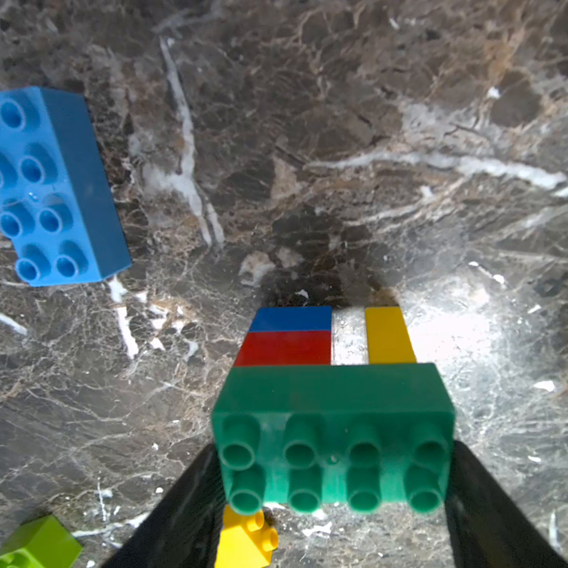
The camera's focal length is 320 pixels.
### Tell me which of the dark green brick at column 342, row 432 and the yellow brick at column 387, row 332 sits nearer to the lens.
The dark green brick, it seems.

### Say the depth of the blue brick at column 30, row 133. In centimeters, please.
10.7 cm from the camera.

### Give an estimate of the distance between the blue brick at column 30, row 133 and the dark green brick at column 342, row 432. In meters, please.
Straight line: 0.135 m.

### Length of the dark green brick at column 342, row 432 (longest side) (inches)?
I make the dark green brick at column 342, row 432 about 2.4 in.

